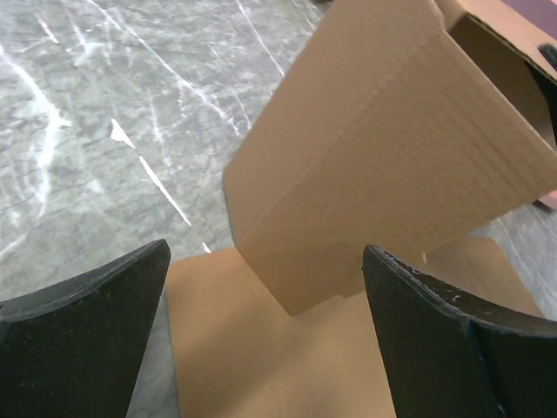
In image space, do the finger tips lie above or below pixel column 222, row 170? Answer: Below
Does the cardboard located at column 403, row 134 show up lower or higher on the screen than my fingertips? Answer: Higher
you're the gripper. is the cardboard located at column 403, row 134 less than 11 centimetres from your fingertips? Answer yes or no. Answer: Yes
